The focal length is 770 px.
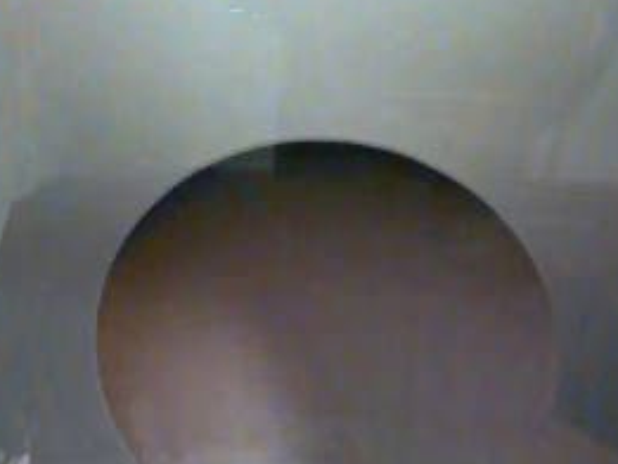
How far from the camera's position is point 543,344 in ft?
0.271

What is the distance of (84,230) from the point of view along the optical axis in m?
0.082

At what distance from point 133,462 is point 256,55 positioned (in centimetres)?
4.9

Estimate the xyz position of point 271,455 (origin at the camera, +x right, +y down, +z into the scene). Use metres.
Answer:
(-0.004, 0.026, 0.089)

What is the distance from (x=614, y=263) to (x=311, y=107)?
3.5 centimetres

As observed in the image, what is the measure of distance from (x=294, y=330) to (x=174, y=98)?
1.08 inches

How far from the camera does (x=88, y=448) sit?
9.0 cm

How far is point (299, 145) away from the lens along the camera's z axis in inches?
3.07

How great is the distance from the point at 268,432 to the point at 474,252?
3.2cm

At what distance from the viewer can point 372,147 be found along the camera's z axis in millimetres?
77

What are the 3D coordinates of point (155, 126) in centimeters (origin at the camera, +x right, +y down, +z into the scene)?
(-1.5, -1.0, 7.8)

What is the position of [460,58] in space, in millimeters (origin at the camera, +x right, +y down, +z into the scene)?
(15, -17, 74)

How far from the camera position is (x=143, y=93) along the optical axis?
0.077 meters

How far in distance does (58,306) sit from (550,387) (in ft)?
0.181

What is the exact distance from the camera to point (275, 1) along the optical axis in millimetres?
74

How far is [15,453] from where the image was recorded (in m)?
0.091

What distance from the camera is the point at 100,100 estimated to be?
78mm

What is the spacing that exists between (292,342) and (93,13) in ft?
0.127
